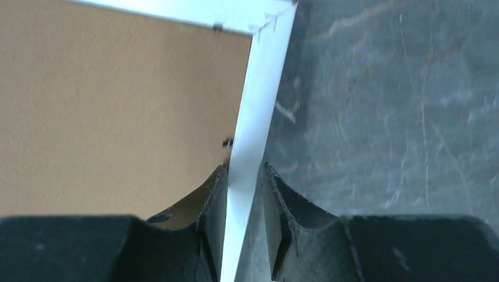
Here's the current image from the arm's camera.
<question>am I lined up on the thin brown backing board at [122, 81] to within 1.4 in
True or false?</question>
<answer>False</answer>
<question>Find the distance between the thin brown backing board and the camera. (Unit: inches)</question>
<answer>6.1 in</answer>
